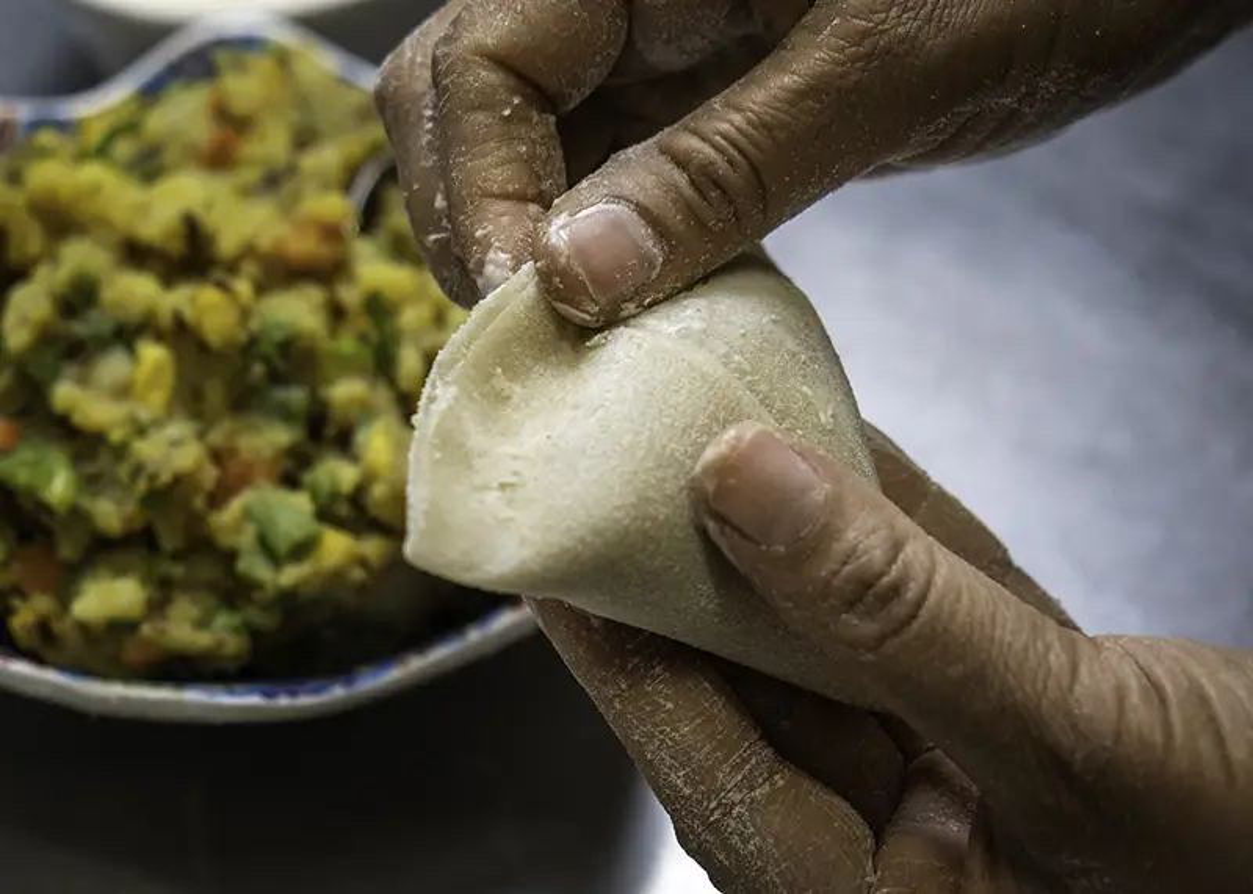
The distance between the lens and pixel (547, 360) is 34.6 cm.
Measured point to point, the pastry dough seen at (621, 454) and pixel (547, 360) are 2.4 cm apart.
Looking through the camera, the pastry dough seen at (621, 454) is about 33.2 cm away.
From the lens, pixel (1021, 58) is about 38.0 cm away.
By my estimate, pixel (779, 365) is 35.2 cm from the camera.
Pixel (865, 625) appears at a camera distance of 31.6 cm.
The straight-line distance between pixel (865, 625) and pixel (779, 365) is 5.5 cm.
